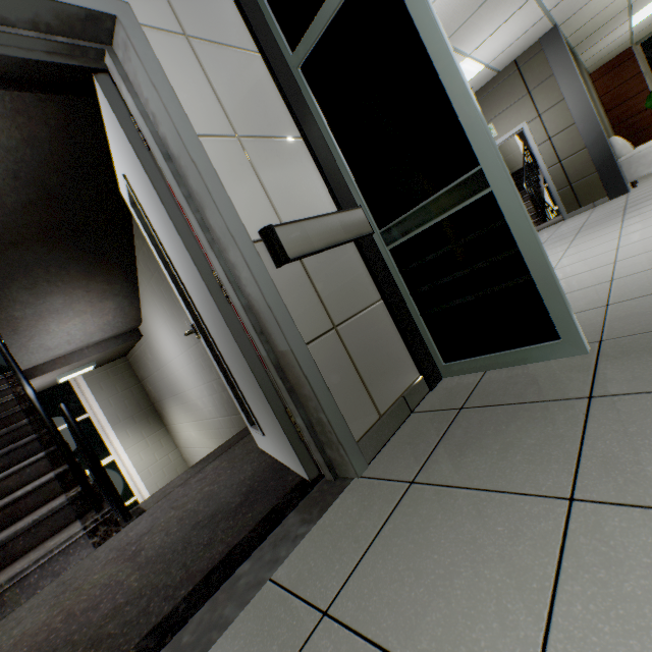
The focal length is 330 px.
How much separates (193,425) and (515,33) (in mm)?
8428

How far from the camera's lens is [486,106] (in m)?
6.94

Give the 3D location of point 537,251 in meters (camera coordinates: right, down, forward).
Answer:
(0.93, -0.33, 1.43)

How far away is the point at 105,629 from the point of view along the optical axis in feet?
4.13

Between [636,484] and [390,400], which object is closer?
[636,484]

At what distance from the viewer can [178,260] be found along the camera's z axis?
173 cm

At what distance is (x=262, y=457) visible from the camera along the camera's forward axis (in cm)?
220

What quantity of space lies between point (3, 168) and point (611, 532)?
14.1ft

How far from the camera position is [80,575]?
1.83 m

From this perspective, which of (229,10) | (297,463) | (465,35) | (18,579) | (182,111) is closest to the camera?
(182,111)

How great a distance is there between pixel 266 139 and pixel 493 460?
173cm

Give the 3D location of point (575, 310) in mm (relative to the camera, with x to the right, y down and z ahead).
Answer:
(1524, -97, 1995)

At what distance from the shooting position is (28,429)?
3.13 metres

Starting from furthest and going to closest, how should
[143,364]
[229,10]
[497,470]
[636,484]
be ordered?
[143,364], [229,10], [497,470], [636,484]

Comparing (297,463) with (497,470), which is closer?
(497,470)

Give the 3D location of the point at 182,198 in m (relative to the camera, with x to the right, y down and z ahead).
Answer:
(-0.61, -0.55, 1.40)

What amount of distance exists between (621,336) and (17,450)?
4359 mm

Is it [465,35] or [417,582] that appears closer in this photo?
[417,582]

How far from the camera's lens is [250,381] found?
164cm

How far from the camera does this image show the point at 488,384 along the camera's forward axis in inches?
64.2

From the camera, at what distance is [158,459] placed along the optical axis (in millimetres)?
6301

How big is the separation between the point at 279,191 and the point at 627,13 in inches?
410

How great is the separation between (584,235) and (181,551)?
522cm
